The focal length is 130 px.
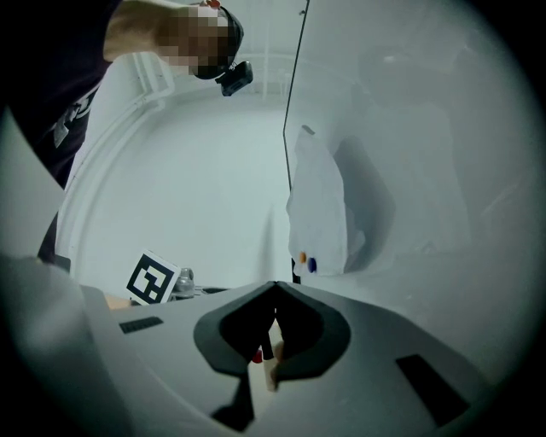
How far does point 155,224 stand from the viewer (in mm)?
696

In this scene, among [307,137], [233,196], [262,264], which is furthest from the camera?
[233,196]

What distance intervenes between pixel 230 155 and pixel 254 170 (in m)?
0.27

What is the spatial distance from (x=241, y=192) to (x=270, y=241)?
37.6 cm

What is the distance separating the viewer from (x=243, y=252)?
667mm

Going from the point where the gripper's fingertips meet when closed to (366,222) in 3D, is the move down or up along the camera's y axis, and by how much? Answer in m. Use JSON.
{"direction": "up", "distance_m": 0.047}

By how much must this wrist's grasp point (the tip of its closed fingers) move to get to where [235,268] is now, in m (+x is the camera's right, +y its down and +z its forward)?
(-0.194, 0.218, 0.523)

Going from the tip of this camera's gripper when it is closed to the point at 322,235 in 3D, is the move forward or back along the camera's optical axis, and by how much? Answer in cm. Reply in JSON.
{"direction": "forward", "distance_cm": 6.7}

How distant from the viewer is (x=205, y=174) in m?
0.87

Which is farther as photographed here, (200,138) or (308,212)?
(200,138)

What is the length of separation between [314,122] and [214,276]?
74.8cm

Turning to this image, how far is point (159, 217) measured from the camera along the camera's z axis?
71.7cm

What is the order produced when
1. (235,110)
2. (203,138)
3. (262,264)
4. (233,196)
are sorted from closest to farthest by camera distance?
(262,264) → (233,196) → (203,138) → (235,110)

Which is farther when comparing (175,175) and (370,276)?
(175,175)

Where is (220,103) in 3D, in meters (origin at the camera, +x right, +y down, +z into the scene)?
(-0.772, -1.634, 1.444)

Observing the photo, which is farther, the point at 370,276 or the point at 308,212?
the point at 308,212

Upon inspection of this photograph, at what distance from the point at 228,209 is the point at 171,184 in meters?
0.55

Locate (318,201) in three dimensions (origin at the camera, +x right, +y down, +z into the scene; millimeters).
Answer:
(61, -21, 170)

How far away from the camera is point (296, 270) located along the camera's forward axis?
0.32 m

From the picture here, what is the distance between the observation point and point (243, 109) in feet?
4.41

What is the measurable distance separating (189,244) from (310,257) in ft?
2.33

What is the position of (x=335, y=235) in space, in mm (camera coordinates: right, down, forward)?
(68, 21, 133)

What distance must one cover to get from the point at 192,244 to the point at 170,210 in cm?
32.0

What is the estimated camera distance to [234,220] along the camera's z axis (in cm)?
73.7

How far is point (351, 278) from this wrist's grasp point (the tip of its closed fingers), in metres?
0.10

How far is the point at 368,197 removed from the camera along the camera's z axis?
114 millimetres

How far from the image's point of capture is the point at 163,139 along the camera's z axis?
1.09 metres
